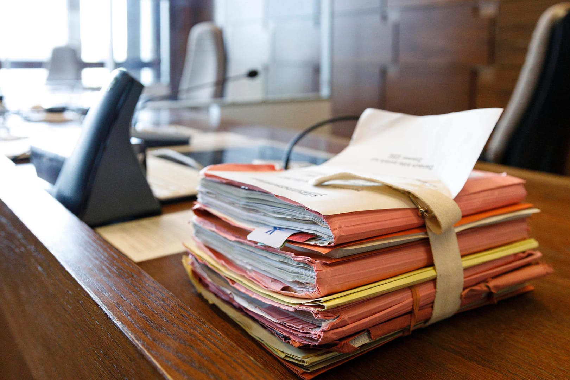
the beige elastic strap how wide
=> About 0.035 m
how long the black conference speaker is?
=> About 0.193 m
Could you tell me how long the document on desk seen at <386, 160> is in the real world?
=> About 0.270 m
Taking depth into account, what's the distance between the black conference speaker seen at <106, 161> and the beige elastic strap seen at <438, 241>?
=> About 0.441 m
